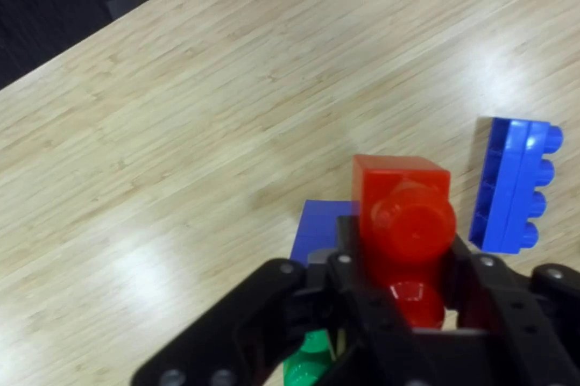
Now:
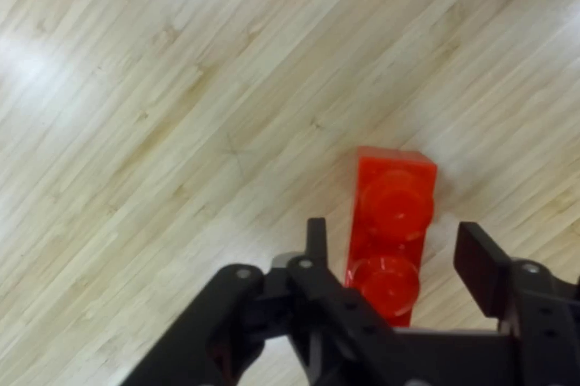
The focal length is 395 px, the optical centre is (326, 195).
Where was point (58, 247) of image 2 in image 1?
[22, 254]
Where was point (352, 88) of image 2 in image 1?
[205, 212]
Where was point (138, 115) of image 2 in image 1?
[91, 199]
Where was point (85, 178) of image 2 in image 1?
[51, 222]
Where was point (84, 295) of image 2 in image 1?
[30, 283]
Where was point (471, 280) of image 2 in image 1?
on the gripper
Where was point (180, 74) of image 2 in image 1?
[120, 186]
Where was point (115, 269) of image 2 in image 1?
[55, 272]
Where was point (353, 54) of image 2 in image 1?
[208, 198]
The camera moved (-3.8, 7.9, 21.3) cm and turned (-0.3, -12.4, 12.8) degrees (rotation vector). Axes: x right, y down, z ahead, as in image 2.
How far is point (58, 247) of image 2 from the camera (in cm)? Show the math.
Match in image 1: (22, 254)
Lens distortion: small
With the camera's turn undone = (22, 254) rotated by (0.3, 12.4, -12.8) degrees = (157, 294)
Disparity in x = 157 - 58 = 99 px
Pixels from centre = 157 - 326 = -169 px
Depth = (focal length × move right - pixels from centre × move ahead) / disparity = (395 × (-3.8) - (-169) × 21.3) / 99 = (-1501 - (-3599.7)) / 99 = 2098.7 / 99 = 21.2 cm
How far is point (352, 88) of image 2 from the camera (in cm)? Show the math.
Match in image 1: (205, 212)
Lens distortion: small
With the camera's turn undone = (205, 212) rotated by (0.3, 12.4, -12.8) degrees = (300, 225)
Disparity in y = 225 - 88 = 137 px
Pixels from centre = 225 - 195 = 30 px
Depth = (focal length × move down - pixels from centre × move ahead) / disparity = (395 × 7.9 - 30 × 21.3) / 137 = (3120.5 - 639) / 137 = 2481.5 / 137 = 18.1 cm
